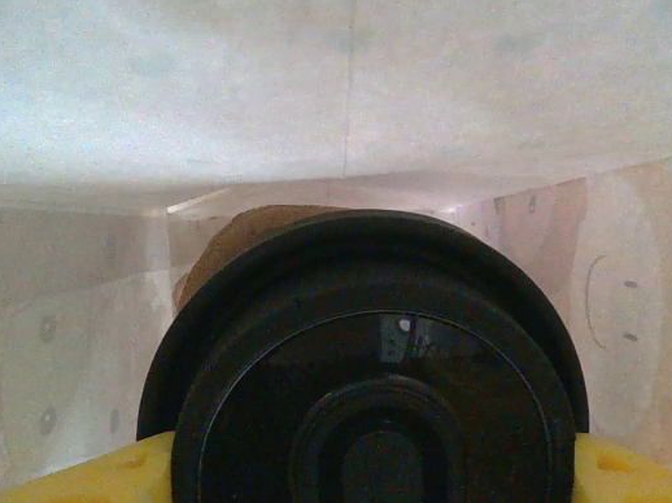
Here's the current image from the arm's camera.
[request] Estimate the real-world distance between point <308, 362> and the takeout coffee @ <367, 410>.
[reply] 1.2 cm
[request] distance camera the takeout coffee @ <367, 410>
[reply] 7.8 cm
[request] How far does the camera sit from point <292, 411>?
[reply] 8.0 cm
